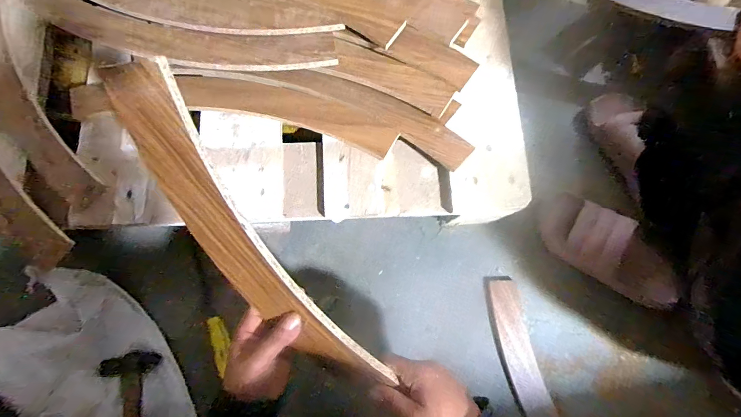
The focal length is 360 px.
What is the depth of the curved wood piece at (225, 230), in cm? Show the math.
Edges: (138, 59), (375, 378)
Actual size ≈ 35.1 cm
Size in the image = √((375 − 138)² + (378 − 59)²) = 397 px
Depth = focal length × actual size / size in the image = 360 × 35.1 / 397 = 31.8 cm
